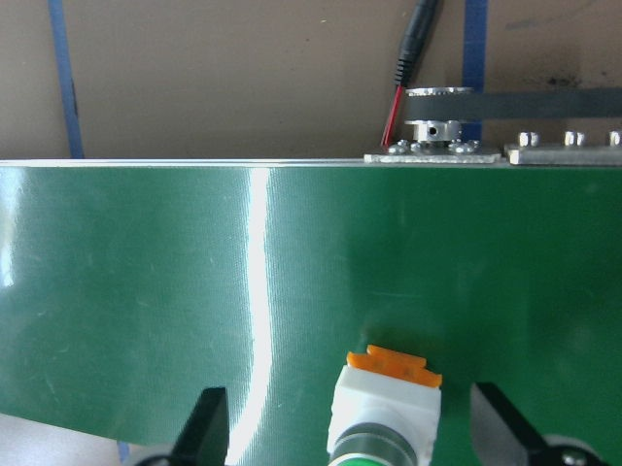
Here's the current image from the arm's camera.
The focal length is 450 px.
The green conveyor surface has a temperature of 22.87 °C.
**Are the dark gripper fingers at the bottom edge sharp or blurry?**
Blurry

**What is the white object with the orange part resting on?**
The green surface

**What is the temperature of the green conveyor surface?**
The green conveyor surface is at 22.87 °C.

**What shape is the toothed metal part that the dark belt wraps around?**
It is round, like a small spool or pulley.

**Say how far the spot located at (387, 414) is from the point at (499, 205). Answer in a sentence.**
The spot located at (387, 414) and the point at (499, 205) are 8.7 centimetres apart.

